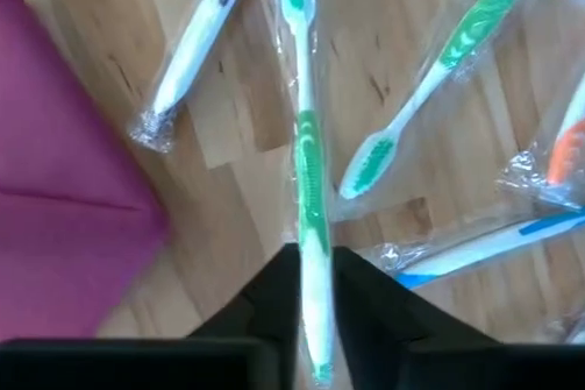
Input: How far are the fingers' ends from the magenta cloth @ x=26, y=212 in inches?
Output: 4.8
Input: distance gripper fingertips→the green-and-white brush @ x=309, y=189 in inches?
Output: 2.2
